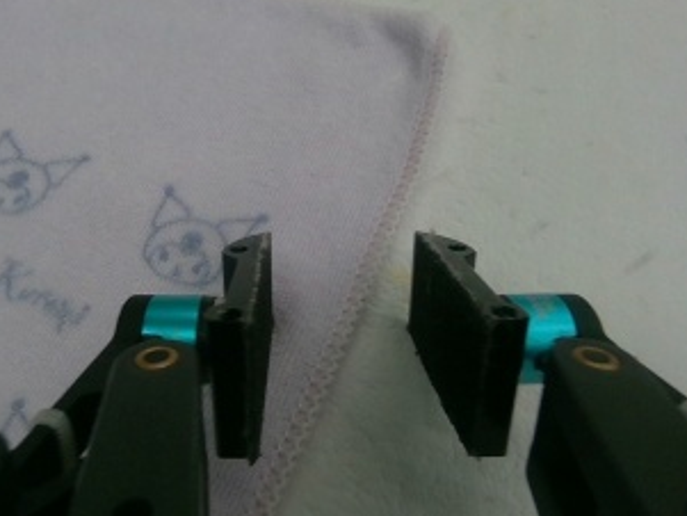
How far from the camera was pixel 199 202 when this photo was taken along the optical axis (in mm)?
127

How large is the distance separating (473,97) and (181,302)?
0.359ft

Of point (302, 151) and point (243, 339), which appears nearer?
point (243, 339)

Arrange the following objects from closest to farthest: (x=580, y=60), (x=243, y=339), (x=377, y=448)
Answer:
(x=243, y=339) < (x=377, y=448) < (x=580, y=60)

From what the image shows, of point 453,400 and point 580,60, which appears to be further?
point 580,60

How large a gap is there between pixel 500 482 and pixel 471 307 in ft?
0.13

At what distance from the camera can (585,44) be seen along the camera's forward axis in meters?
0.16

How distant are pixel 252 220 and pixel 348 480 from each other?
6.0cm

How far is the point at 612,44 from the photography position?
6.45 inches

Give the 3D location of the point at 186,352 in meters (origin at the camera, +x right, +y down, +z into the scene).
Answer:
(-0.022, 0.013, 0.068)

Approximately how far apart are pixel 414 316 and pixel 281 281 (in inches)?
1.18

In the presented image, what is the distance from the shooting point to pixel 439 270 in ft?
0.29

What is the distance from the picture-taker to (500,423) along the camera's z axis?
0.08 m

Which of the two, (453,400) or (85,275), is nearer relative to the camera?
(453,400)

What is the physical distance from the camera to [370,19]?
16.4 centimetres

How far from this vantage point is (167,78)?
14.9 cm

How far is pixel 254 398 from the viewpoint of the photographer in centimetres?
7.6

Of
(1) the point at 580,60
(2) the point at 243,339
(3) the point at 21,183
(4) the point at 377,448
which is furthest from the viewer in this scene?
(1) the point at 580,60

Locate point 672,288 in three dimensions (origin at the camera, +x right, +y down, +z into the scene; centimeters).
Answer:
(7.5, 0.7, 12.2)

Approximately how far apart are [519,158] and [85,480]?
127 mm

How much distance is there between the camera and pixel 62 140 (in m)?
0.14

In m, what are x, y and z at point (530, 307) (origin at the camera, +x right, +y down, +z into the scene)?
(0.029, 0.008, 0.082)
